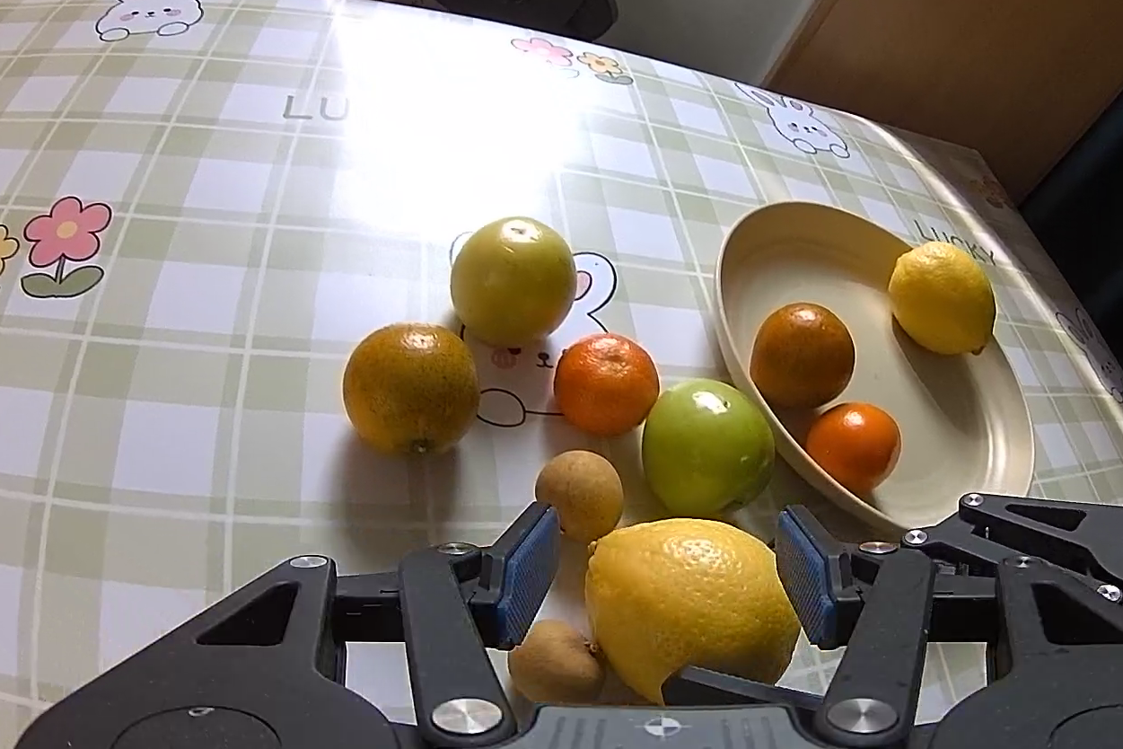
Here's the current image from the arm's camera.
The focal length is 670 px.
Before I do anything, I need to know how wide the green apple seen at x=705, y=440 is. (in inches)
1.7 inches.

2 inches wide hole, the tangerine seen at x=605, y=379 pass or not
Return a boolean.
True

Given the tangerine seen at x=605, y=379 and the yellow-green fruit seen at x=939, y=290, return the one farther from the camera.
The yellow-green fruit.

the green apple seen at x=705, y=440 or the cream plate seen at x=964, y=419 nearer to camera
The green apple.

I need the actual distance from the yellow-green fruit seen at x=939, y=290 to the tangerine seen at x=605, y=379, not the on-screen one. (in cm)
19.2 centimetres.

